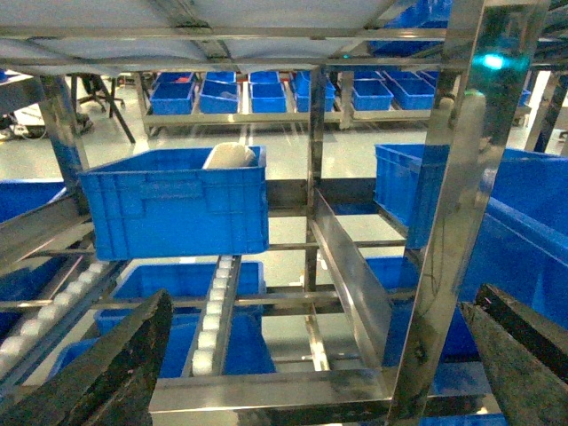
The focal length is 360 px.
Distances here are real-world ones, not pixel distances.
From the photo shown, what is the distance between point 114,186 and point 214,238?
0.186m

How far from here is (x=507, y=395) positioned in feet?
0.291

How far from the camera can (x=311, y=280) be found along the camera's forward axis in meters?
1.183

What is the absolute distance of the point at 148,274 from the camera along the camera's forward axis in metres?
1.170

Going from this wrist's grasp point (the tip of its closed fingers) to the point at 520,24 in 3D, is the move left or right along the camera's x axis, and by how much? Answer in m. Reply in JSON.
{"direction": "right", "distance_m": 0.114}

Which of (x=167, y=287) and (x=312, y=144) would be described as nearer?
(x=312, y=144)

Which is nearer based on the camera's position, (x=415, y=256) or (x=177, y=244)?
(x=415, y=256)

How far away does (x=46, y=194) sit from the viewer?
105.9cm

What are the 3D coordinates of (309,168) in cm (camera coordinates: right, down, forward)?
(4.2, -15.0, 99.6)

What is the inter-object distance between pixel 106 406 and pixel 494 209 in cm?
40.1

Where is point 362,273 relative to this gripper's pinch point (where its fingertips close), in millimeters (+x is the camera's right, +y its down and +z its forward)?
(93, 55, 438)

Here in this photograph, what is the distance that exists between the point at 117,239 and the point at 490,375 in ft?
2.098

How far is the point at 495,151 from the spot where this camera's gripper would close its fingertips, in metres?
0.194

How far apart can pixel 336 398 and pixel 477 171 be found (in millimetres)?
260

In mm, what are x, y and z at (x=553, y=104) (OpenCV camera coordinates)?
(708, -324, 979)

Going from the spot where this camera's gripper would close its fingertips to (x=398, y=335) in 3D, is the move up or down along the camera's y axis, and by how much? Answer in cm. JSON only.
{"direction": "down", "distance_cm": 8.3}

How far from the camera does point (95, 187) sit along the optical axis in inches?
23.23

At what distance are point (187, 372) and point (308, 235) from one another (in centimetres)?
60.4

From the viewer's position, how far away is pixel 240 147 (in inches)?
36.22

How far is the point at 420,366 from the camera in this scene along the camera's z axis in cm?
33.3

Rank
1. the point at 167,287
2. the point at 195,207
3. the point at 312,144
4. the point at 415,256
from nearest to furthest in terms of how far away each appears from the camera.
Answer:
the point at 415,256
the point at 195,207
the point at 312,144
the point at 167,287

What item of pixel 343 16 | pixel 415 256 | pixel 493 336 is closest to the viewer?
pixel 493 336

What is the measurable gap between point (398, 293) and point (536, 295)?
121 mm

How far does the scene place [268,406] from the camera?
358 millimetres

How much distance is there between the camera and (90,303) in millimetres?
577

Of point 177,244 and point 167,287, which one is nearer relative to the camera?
point 177,244

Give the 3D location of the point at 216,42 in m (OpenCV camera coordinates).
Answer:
(-0.103, -0.241, 0.477)
